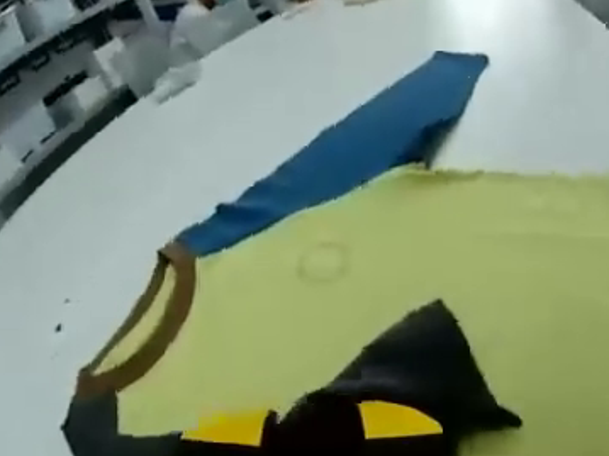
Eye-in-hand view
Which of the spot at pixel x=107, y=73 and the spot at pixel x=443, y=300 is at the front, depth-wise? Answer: spot at pixel x=443, y=300
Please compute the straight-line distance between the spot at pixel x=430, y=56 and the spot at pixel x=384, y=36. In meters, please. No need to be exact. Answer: 0.20
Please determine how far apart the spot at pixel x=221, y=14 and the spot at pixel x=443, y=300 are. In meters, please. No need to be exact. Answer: 1.65
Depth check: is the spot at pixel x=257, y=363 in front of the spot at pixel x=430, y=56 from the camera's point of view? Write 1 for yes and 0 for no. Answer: 1
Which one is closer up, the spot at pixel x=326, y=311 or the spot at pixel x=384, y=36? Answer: spot at pixel x=326, y=311
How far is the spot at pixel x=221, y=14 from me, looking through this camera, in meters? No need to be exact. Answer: 1.40
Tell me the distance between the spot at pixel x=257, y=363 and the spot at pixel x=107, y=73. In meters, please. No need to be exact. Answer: 2.27
